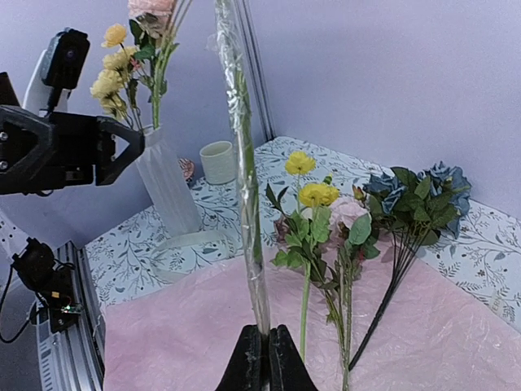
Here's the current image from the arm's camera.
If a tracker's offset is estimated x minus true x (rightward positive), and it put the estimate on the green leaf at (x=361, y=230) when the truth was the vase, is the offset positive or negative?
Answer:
Positive
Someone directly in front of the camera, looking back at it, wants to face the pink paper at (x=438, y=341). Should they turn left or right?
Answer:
Left
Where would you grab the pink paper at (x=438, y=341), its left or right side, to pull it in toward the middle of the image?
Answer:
Left
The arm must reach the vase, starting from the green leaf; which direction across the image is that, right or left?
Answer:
Left
